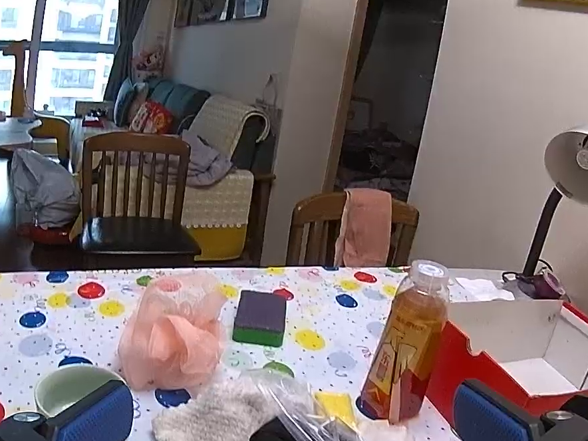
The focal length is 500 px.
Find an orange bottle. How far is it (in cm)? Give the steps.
Location: (393, 391)
Edge pixels: (384, 332), (436, 351)
Span in the image = sqrt((436 - 384)^2 + (351 - 332)^2) = 55 px
True span ≈ 6.2 cm
Depth = focal length * true span / span in the image = 500 * 6.2 / 55 = 56.4 cm
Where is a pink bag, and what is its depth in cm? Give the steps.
Location: (171, 340)
Edge pixels: (171, 275), (171, 388)
Span in the image = 388 - 275 = 113 px
True span ≈ 12.7 cm
Depth = focal length * true span / span in the image = 500 * 12.7 / 113 = 56.2 cm
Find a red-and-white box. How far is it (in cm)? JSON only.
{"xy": [537, 352], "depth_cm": 73.6}
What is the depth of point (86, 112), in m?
4.351
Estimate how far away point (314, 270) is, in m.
0.939
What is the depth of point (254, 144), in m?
2.347
